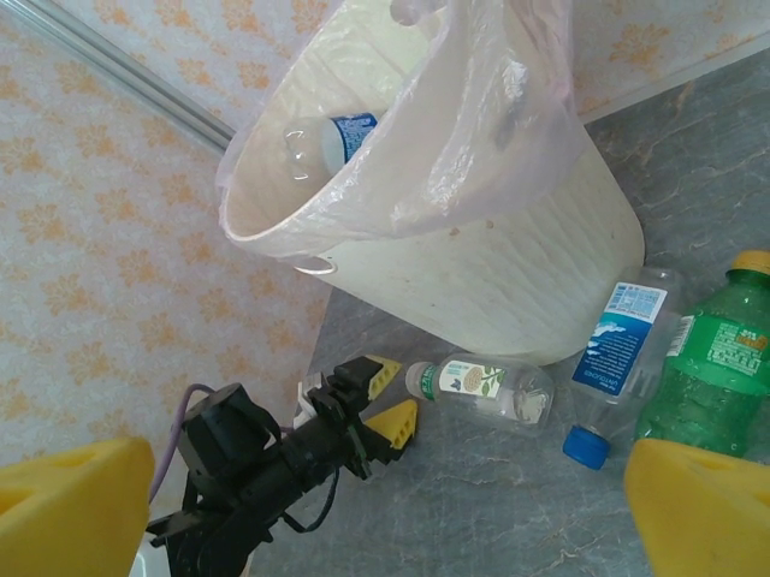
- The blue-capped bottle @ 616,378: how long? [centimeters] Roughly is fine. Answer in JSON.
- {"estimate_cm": 16}
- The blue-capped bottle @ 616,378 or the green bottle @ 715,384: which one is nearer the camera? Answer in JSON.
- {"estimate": "green bottle"}
